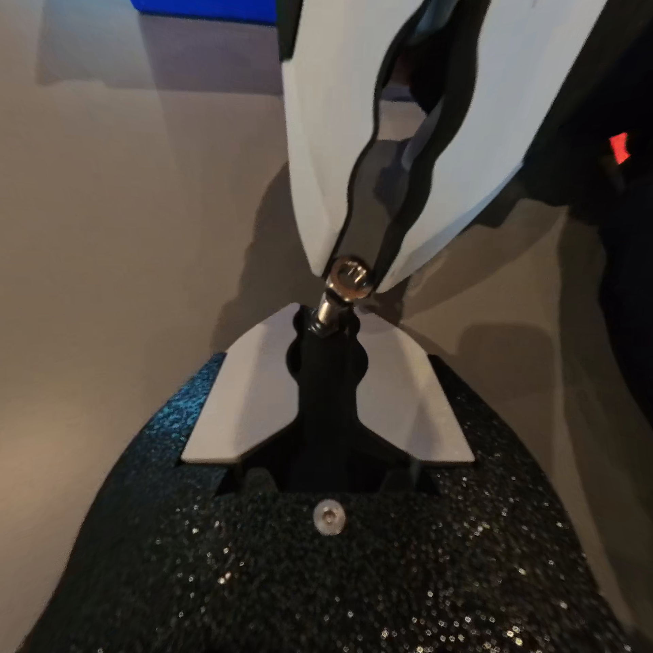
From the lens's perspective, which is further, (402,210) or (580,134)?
(580,134)

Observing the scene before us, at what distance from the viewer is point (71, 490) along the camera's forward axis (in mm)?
113

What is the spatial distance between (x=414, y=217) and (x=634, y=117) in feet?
0.77

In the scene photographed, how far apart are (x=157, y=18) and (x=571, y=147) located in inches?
12.74

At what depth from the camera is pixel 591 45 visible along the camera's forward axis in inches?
2.63

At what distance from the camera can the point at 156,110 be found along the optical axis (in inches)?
6.75

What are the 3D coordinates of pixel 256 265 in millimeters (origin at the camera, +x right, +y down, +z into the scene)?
(-39, -34, 153)

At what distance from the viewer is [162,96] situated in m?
0.17

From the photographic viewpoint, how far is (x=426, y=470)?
2.44 inches

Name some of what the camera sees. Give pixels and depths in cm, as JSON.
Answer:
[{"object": "plain beige-grey table", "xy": [123, 247], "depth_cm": 14.5}, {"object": "bolt", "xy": [327, 311], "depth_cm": 12.1}, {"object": "bright blue bin", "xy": [201, 9], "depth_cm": 19.2}]

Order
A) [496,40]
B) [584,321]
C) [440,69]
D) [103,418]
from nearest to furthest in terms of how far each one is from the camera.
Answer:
[496,40]
[440,69]
[103,418]
[584,321]

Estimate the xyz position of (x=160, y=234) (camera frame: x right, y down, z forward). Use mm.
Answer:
(-91, -51, 150)

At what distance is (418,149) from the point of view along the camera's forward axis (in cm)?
11.1

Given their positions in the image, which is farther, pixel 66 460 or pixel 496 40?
pixel 66 460

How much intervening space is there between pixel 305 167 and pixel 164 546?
0.09 m

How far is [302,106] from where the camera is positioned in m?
0.07

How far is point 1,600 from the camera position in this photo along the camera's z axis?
10.1 cm

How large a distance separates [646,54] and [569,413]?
0.20 m
